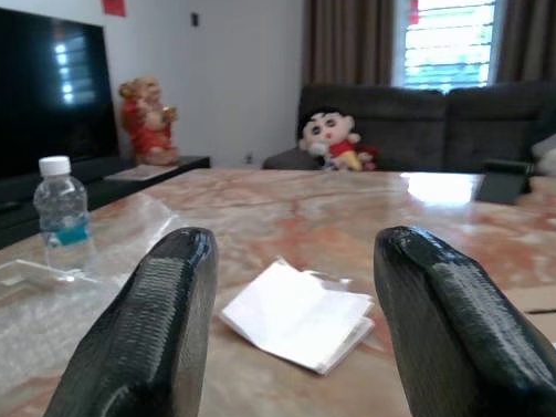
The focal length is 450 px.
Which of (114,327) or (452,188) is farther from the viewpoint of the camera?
(452,188)

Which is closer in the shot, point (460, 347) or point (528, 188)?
point (460, 347)

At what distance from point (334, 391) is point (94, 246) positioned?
1.105 feet

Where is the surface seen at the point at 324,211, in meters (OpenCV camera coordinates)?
(0.075, 0.006, 0.746)

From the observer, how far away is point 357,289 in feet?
1.53

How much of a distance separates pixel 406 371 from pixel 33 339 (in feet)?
1.21

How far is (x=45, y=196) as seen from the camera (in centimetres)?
47.1

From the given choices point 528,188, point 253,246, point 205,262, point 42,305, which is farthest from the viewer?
point 528,188

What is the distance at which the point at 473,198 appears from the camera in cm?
80.7

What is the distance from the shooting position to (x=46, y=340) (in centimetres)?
36.5

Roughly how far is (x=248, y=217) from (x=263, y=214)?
28mm

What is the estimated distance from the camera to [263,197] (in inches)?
33.59

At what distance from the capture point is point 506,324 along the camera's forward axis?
2.48 inches

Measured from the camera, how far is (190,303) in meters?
0.07

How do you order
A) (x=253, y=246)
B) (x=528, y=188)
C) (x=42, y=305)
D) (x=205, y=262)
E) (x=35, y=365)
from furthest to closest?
(x=528, y=188) → (x=253, y=246) → (x=42, y=305) → (x=35, y=365) → (x=205, y=262)

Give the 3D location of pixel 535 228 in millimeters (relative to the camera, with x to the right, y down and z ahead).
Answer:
(352, 27, 629)

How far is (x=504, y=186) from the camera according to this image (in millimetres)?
805

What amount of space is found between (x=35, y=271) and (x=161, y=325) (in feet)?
1.65

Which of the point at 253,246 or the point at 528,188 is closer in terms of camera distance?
the point at 253,246

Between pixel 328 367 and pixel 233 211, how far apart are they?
46.2 centimetres

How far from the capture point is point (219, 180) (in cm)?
101.3

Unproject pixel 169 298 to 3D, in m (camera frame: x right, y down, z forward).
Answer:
(-0.016, 0.013, 0.066)

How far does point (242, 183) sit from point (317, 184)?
162mm
